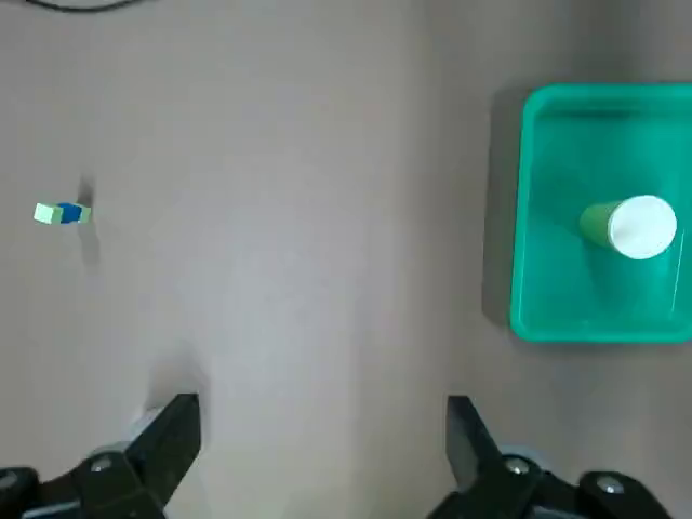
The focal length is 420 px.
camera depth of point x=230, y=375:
0.592 m
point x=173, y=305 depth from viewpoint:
0.581 m
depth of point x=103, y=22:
0.524 m
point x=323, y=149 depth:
0.546 m
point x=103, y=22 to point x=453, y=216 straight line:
0.509 m
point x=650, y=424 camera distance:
0.585 m
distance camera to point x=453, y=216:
0.551 m
